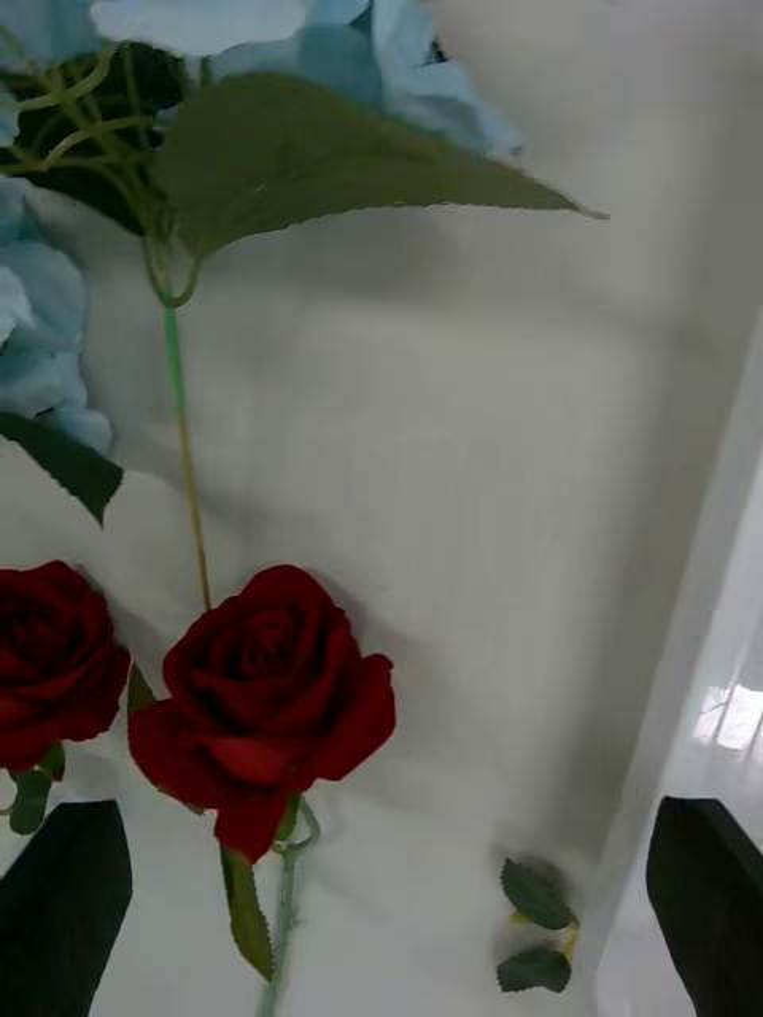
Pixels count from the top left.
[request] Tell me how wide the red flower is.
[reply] 86 millimeters.
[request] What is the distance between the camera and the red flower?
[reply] 212 millimeters.
